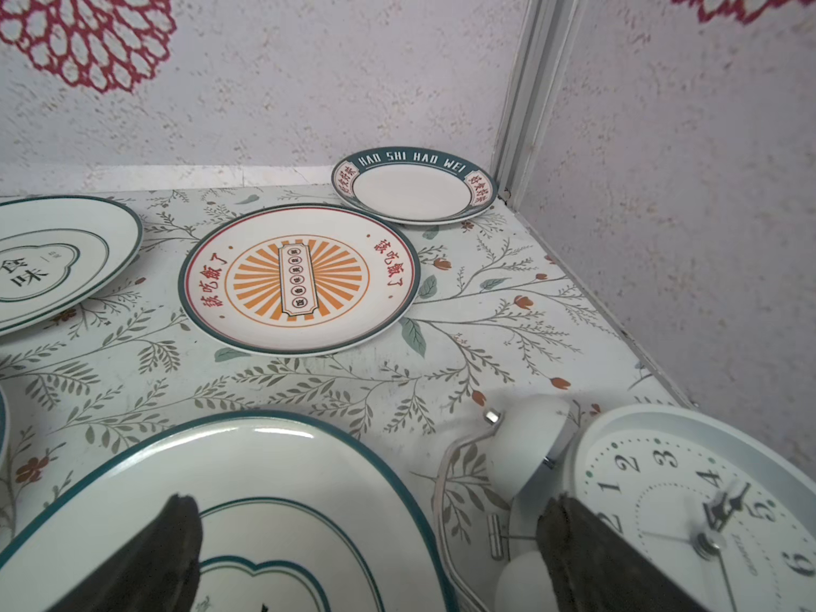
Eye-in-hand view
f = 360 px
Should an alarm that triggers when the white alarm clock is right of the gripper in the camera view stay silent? no
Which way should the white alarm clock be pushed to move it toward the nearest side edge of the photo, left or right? right
